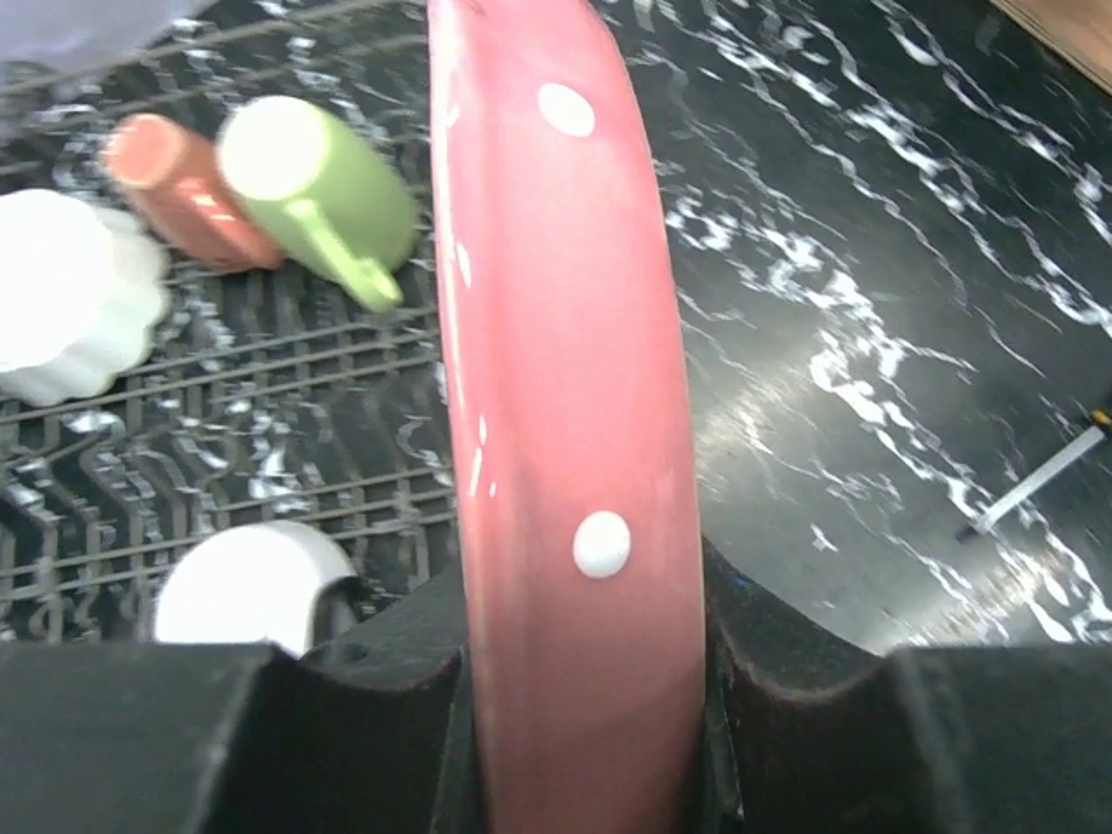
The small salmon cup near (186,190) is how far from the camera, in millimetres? I'd say 415 mm.
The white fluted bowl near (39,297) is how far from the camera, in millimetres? I'd say 447 mm.
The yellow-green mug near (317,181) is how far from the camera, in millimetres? I'd say 386 mm.
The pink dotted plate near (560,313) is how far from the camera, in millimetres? I'd say 74 mm.
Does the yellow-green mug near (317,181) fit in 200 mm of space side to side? yes
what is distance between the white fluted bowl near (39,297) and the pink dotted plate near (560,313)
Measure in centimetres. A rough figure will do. Estimated: 51 cm.
